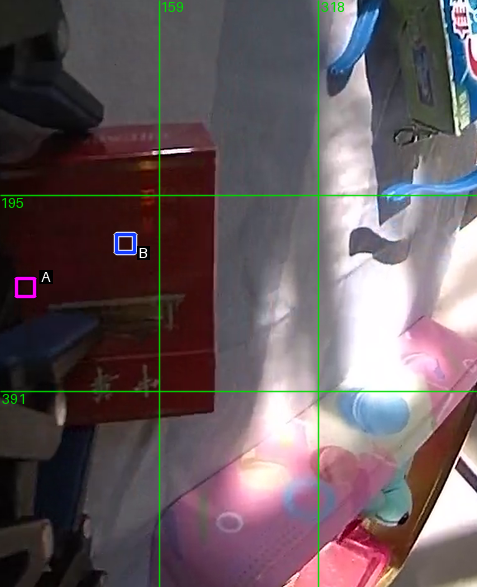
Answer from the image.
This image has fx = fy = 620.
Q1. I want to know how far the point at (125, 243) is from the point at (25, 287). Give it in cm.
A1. 2.7 centimetres.

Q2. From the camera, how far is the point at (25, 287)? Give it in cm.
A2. 14.5 centimetres.

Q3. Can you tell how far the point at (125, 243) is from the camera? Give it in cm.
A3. 14.6 centimetres.

